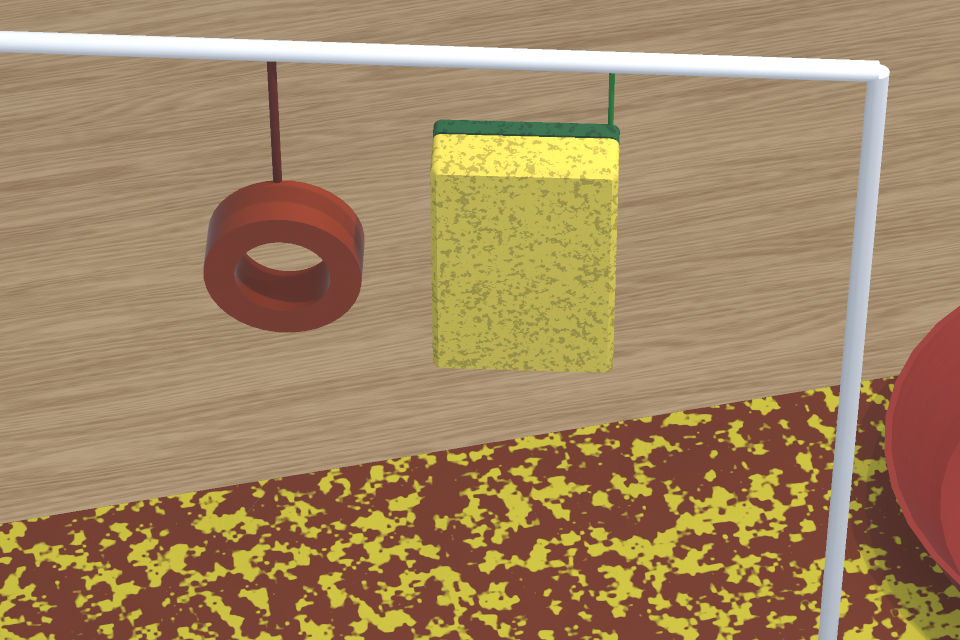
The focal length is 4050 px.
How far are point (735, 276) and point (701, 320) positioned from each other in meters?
0.054

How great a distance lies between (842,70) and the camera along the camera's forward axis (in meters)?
1.293

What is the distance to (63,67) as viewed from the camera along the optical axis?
3.236 metres

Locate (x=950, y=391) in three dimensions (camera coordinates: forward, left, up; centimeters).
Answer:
(177.5, -20.6, -3.1)

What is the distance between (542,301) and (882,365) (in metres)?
1.680

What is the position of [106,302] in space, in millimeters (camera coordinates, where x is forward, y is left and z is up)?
(3049, 281, 13)

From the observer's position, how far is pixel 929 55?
3.243 m

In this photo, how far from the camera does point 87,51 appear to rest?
1304mm

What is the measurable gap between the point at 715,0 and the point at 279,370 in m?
0.538

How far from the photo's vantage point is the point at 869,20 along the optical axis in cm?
327.3

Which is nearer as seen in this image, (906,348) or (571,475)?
(571,475)

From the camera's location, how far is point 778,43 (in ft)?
10.675

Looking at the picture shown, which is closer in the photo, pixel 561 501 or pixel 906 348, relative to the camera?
pixel 561 501

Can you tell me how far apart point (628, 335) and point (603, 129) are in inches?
67.30

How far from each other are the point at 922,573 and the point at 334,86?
1.546 m

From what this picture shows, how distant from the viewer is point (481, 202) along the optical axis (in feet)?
4.306

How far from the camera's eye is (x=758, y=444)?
178.5 centimetres

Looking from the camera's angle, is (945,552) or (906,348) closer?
(945,552)

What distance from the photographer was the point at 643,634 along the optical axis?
5.604 ft

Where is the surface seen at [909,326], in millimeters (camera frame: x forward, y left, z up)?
(3029, -321, -5)

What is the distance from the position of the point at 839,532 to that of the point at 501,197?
217 mm
